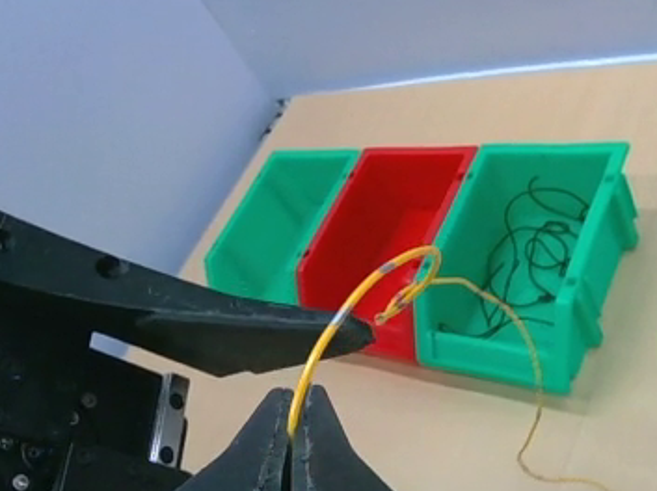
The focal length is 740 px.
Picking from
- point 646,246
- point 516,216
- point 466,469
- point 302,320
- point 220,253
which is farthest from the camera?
point 220,253

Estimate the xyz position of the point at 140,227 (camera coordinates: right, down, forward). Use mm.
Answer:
(-222, -20, 871)

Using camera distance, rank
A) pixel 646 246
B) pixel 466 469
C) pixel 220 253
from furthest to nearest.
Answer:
pixel 220 253
pixel 646 246
pixel 466 469

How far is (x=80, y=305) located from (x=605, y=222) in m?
0.40

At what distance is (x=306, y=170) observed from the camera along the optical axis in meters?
0.74

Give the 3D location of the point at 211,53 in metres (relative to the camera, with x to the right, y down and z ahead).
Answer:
(-0.147, -0.239, 0.939)

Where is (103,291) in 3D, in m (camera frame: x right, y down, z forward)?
(-0.067, 0.014, 0.218)

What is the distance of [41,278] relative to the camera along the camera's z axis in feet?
0.70

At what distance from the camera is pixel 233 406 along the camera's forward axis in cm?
67.4

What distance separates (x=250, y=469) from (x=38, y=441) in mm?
137

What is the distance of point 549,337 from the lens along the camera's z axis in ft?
1.79

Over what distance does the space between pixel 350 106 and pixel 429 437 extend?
474 millimetres

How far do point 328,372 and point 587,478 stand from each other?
0.25 meters

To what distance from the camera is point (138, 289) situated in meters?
0.22

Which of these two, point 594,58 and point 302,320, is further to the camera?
point 594,58

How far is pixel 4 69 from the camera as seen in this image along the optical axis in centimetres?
74.5

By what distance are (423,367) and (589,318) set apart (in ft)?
0.48

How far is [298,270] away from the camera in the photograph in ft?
2.03

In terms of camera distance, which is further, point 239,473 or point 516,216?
point 516,216

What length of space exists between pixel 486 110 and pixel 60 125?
44.7 cm

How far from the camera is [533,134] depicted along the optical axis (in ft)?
2.32

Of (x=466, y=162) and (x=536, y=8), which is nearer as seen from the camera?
(x=466, y=162)

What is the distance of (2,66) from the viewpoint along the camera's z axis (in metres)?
0.74
